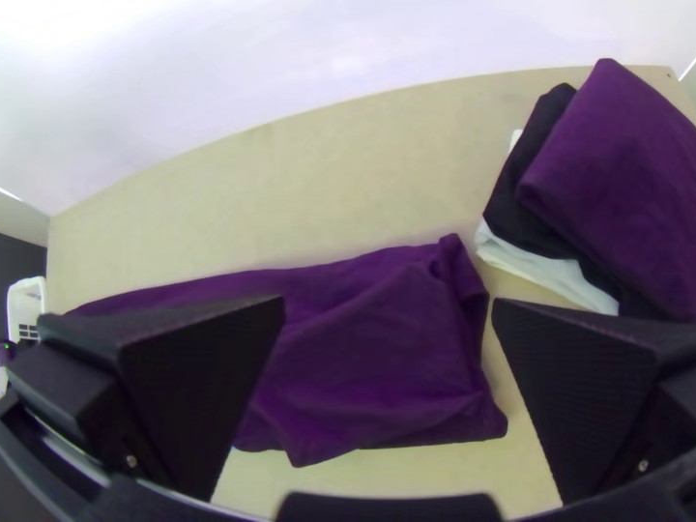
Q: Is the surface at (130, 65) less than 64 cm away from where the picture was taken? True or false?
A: True
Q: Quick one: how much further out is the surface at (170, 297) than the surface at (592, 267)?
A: Around 16.3 cm
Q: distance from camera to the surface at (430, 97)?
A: Around 33.7 cm
